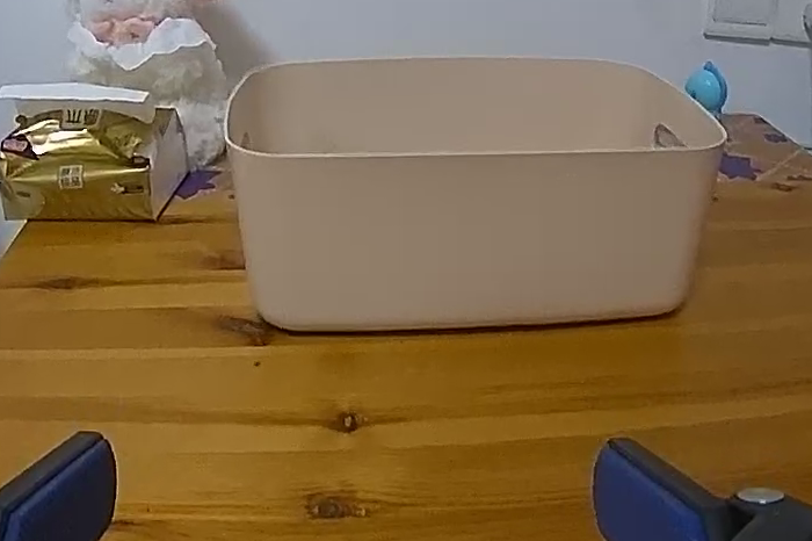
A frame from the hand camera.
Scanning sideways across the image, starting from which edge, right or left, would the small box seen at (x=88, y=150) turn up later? right
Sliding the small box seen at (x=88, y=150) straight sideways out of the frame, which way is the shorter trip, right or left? left
